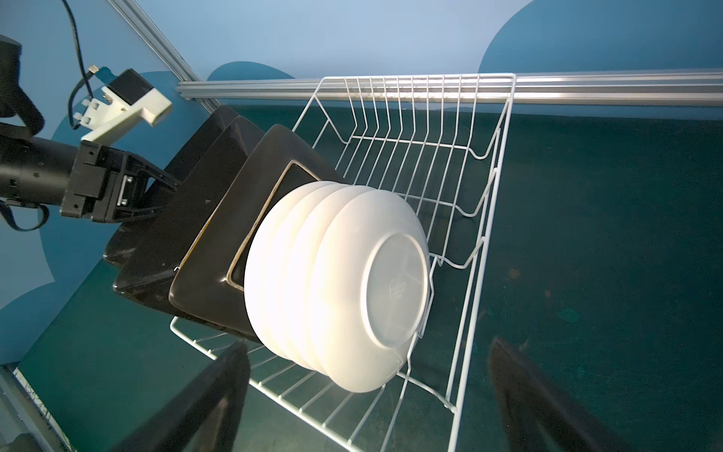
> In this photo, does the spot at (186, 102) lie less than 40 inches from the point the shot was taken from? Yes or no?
yes
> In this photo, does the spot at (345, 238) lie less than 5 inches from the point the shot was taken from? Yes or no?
no
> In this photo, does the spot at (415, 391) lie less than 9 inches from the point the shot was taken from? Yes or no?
no
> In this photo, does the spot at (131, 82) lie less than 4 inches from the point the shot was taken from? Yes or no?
no
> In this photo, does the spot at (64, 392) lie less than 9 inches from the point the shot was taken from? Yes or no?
no
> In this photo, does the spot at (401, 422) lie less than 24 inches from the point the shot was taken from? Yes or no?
yes
